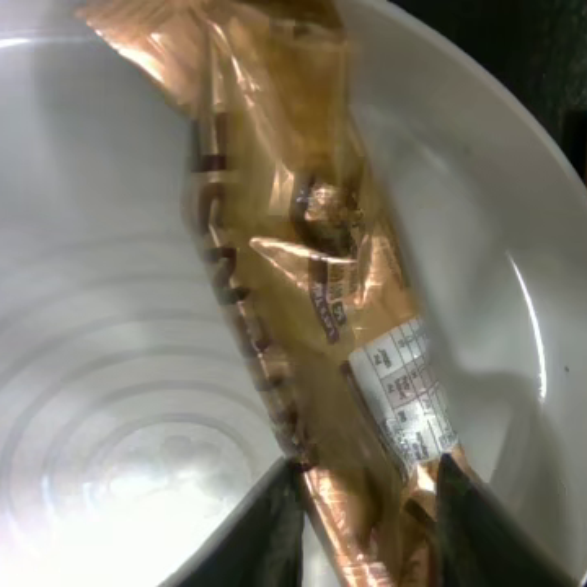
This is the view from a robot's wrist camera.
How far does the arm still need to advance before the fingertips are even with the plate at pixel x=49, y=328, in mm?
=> 8 millimetres or so.
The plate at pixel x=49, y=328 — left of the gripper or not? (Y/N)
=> Y.
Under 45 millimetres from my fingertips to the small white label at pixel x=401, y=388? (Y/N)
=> Y.
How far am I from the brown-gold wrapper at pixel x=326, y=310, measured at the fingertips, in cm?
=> My estimate: 3.5 centimetres.
